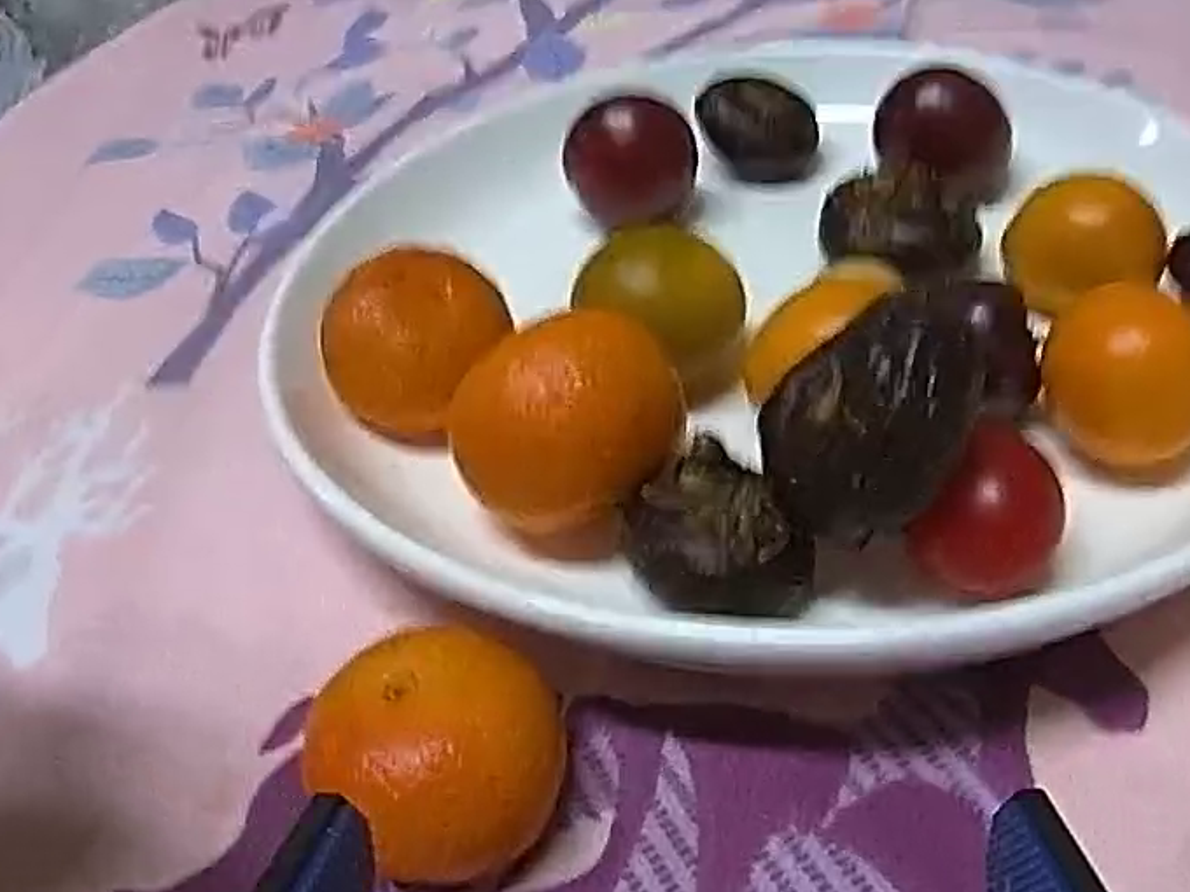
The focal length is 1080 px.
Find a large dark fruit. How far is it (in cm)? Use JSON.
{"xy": [634, 149], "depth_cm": 28.9}
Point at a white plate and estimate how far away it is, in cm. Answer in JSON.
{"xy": [487, 189], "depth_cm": 30.9}
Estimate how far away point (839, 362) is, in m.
0.17
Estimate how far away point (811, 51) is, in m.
0.33
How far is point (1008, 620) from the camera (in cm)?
15.1
